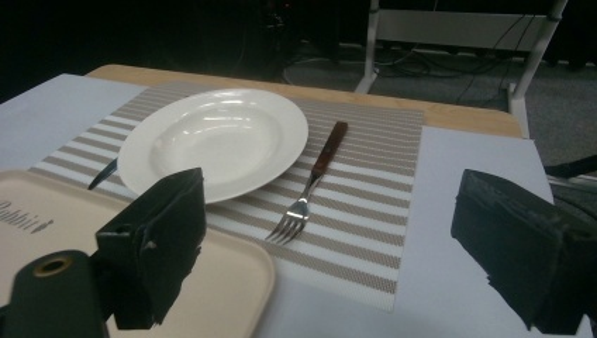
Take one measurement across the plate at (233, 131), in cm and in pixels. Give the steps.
Physical size ≈ 20.6 cm
Edges: (120, 171), (306, 121)
Apparent size = √((306 − 120)² + (171 − 121)²) = 193 px
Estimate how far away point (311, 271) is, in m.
0.255
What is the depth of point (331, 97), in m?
0.502
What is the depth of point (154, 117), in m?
0.387
